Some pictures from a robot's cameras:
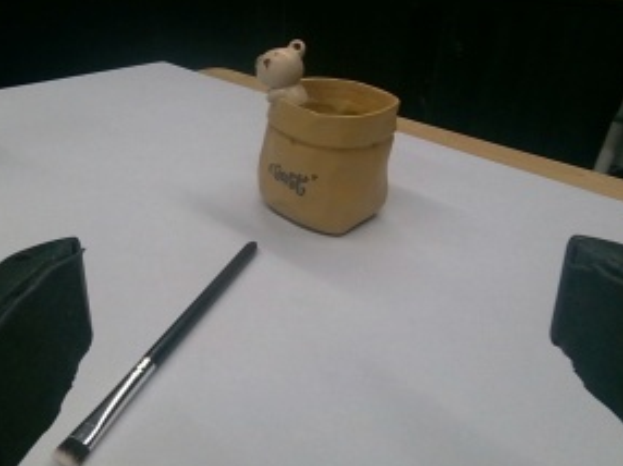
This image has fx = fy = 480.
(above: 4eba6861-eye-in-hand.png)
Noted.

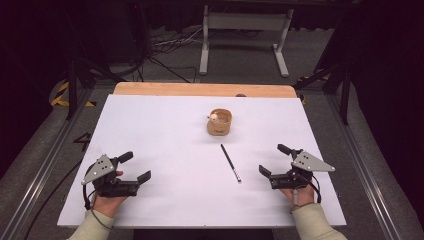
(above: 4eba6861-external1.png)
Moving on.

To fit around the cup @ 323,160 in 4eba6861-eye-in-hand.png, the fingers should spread 0.076 m.
